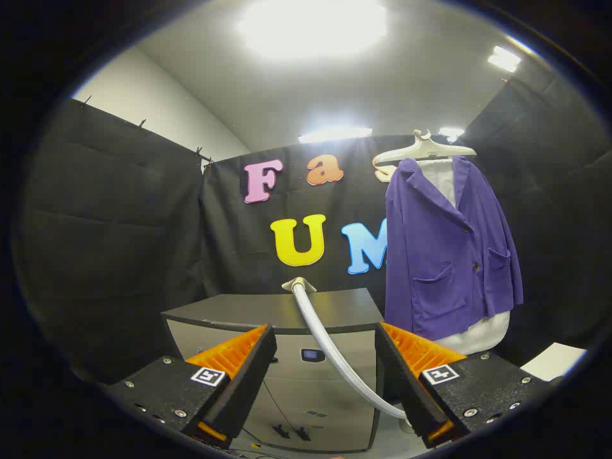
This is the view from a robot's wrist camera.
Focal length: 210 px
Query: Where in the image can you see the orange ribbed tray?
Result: Not visible.
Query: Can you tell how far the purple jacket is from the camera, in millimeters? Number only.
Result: 472
